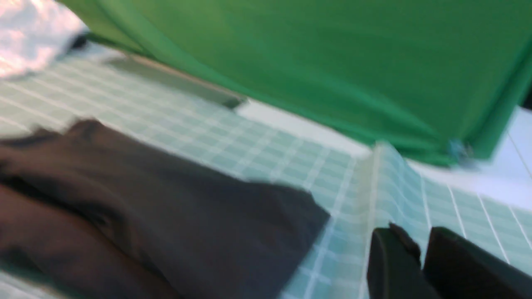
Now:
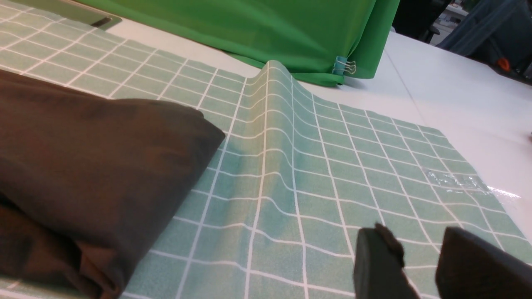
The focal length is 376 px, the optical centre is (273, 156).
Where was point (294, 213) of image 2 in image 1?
out of view
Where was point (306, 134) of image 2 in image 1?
[413, 217]
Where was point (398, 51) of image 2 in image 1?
[522, 131]
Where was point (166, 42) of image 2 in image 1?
[284, 121]
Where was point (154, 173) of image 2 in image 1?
[270, 252]
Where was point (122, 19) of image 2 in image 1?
[248, 101]
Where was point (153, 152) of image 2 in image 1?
[270, 231]
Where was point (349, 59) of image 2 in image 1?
[464, 142]
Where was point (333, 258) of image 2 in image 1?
out of view
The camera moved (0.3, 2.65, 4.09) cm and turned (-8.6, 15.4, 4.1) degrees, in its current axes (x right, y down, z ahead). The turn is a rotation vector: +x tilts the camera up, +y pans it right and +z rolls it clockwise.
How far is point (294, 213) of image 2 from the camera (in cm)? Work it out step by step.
Same point in image 1: out of view, so can't triangulate
Estimated depth ≈ 37.8 cm
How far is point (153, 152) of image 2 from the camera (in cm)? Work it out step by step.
Same point in image 1: (270, 231)
Lens distortion: small
Corrected for the turn = (270, 231) rotated by (8.6, -15.4, -4.1) degrees = (171, 179)
Parallax in y = 179 - 152 = 27 px
Pixels from centre = 179 - 156 = 23 px
Depth = (focal length · move down - pixels from centre · move ahead) / parallax = (376 · 2.65 - 23 · 4.09) / 27 = (996.4 - 94.07) / 27 = 902.33 / 27 = 33.4 cm
